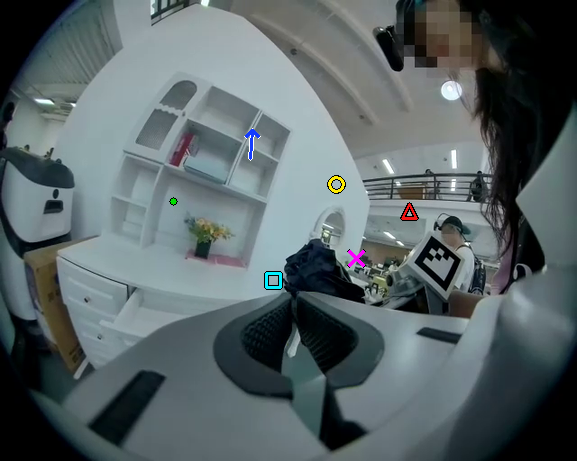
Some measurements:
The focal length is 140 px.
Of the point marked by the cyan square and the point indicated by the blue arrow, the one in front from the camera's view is the point indicated by the blue arrow.
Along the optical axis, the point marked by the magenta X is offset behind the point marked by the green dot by 1.4 meters.
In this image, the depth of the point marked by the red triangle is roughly 3.1 meters.
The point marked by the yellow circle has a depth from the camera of 1.7 meters.
